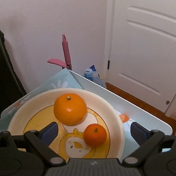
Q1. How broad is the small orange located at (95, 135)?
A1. Around 3.8 cm across.

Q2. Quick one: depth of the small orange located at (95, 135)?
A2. It's roughly 18.9 cm from the lens.

